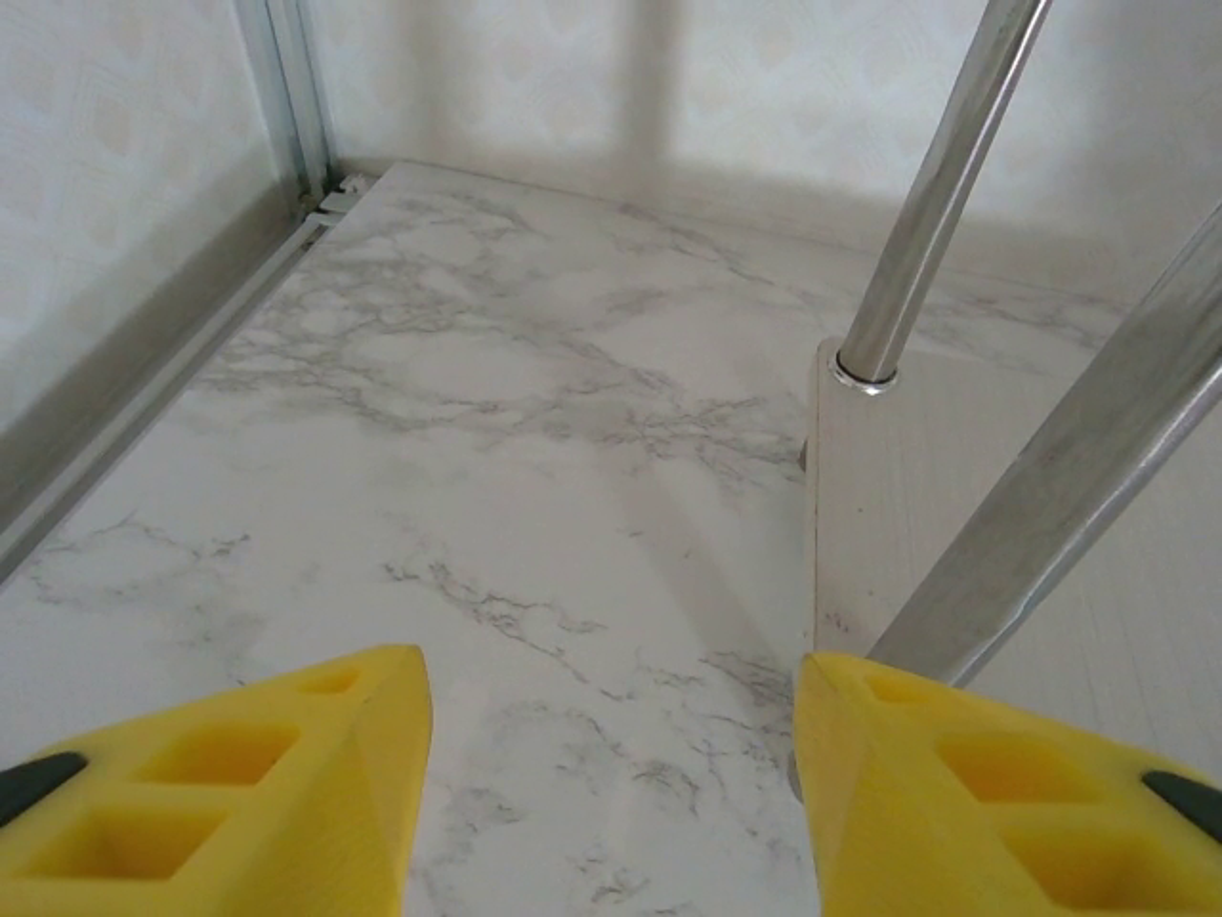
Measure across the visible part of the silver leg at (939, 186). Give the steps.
Real size ≈ 1.9 cm
Edges: (917, 177), (967, 197)
Apparent size = √((967 − 917)² + (197 − 177)²) = 54 px
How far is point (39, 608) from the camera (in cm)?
29.8
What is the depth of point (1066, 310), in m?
0.487
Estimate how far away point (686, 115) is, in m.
0.478
